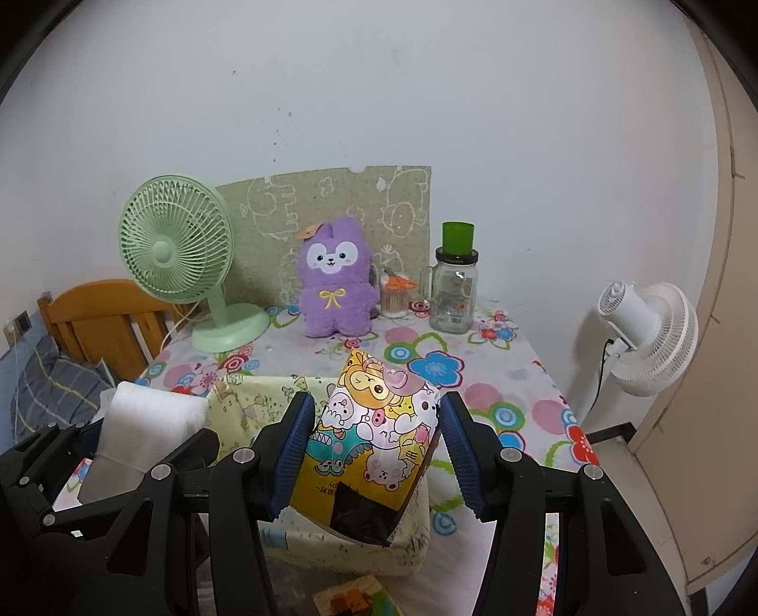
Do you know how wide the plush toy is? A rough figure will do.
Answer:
120 mm
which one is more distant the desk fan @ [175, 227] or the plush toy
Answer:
the plush toy
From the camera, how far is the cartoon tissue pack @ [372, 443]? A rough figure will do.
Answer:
102 mm
